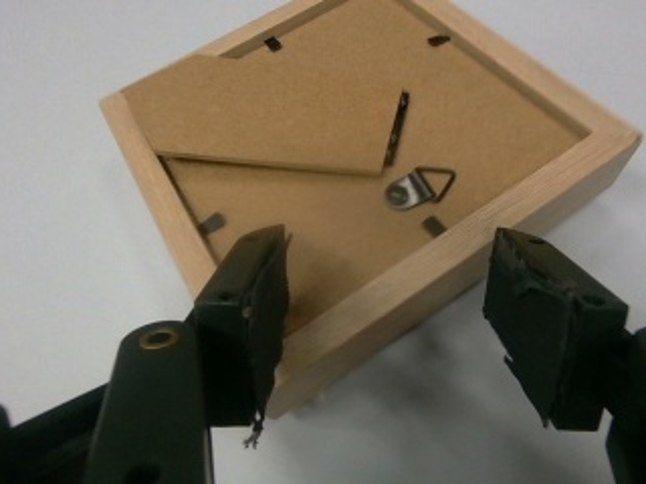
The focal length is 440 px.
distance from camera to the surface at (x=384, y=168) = 141 mm.
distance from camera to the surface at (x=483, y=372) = 141 mm.
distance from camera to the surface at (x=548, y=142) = 138 mm.
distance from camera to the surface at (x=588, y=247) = 153 mm.
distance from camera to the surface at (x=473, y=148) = 139 mm.
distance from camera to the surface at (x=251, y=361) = 75 mm.
